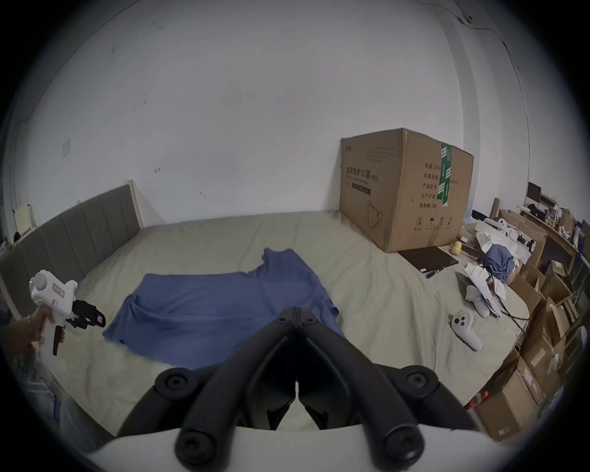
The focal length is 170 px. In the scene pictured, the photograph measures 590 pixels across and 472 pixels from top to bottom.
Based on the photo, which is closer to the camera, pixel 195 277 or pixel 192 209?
pixel 195 277

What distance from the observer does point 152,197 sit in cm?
97.3

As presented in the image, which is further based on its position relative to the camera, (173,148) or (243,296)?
(173,148)

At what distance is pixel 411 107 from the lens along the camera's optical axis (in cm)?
91.5

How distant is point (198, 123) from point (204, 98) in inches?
6.63

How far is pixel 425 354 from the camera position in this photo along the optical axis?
0.835ft

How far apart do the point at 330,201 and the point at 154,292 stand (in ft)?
3.670

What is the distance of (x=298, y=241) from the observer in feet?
2.474

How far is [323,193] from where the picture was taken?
1156 millimetres

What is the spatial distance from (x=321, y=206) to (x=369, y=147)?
55.9cm

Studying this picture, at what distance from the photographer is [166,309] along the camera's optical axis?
1.252 ft

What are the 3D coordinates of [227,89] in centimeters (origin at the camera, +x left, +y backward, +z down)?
(41.1, -77.6, -90.6)

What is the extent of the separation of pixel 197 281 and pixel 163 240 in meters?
0.528

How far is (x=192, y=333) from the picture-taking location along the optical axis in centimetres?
32.8

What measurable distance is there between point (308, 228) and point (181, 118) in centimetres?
108.0

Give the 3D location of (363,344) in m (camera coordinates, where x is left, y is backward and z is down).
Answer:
(-0.149, -0.313, 0.233)

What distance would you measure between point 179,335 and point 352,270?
0.541m

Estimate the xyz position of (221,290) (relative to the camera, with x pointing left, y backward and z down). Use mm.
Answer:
(217, -475, 159)

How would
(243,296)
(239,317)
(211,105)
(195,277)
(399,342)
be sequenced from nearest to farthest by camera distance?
(399,342) → (239,317) → (243,296) → (195,277) → (211,105)

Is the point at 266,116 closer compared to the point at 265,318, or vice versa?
the point at 265,318

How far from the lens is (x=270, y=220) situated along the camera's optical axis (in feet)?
3.312

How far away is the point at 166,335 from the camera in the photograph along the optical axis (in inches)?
12.07

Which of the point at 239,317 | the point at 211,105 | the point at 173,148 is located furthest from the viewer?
the point at 173,148
